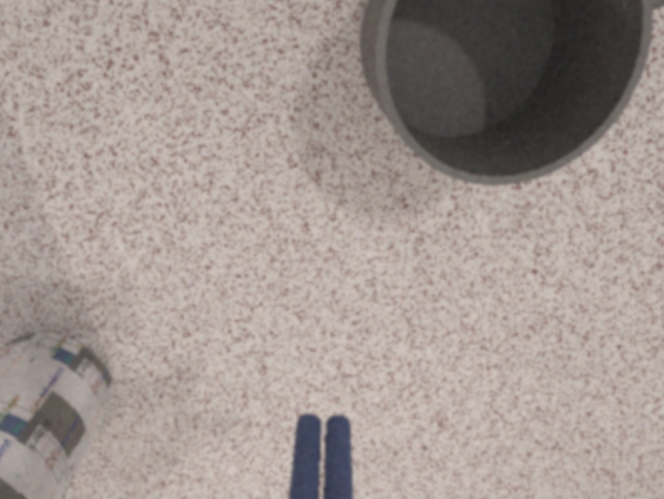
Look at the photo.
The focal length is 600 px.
depth to the mug at column 517, row 36	0.267 m
the surface at column 571, row 459 vs the surface at column 611, row 215 closest	The surface at column 611, row 215
the surface at column 5, row 118 depth	0.277 m
